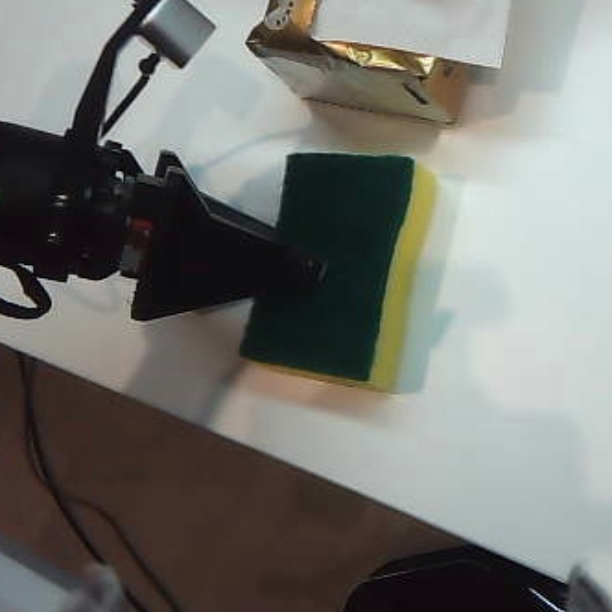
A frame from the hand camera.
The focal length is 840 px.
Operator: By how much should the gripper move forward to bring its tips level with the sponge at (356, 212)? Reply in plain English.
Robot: Along the gripper's pointing direction, the sponge at (356, 212) lies ahead of the fingertips by 27.4 cm.
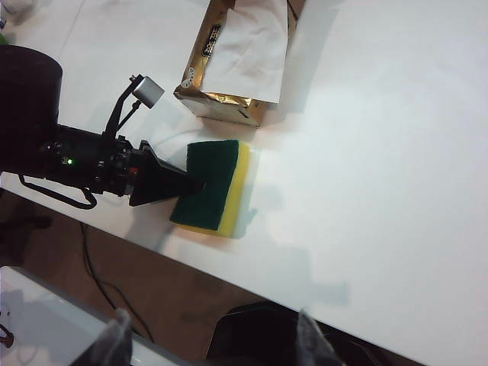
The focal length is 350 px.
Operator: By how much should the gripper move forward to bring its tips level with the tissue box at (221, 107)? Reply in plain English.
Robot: Along the gripper's pointing direction, the tissue box at (221, 107) lies ahead of the fingertips by 30.8 cm.
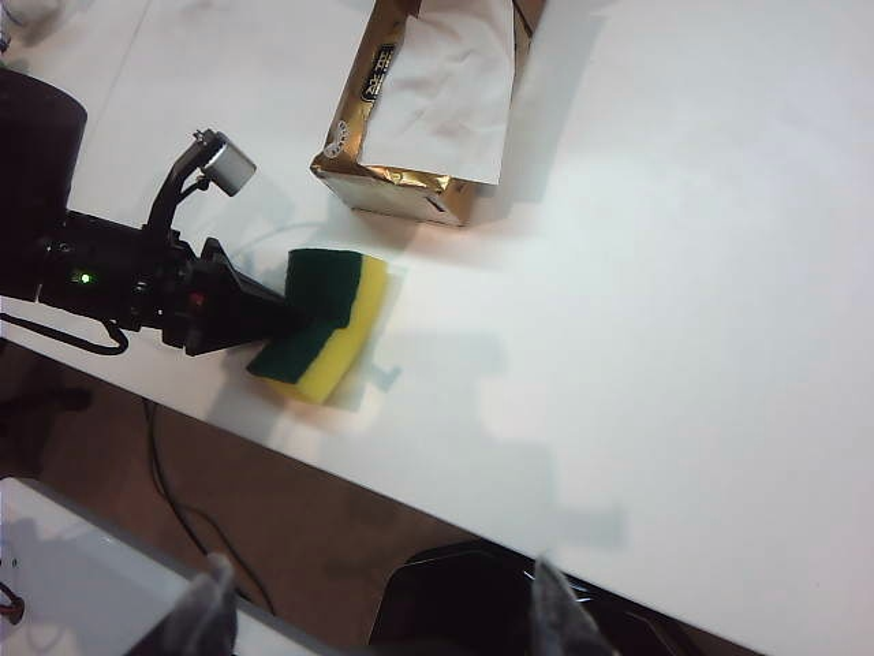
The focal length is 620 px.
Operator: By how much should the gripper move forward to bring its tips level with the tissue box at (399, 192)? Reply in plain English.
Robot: Along the gripper's pointing direction, the tissue box at (399, 192) lies ahead of the fingertips by 30.6 cm.
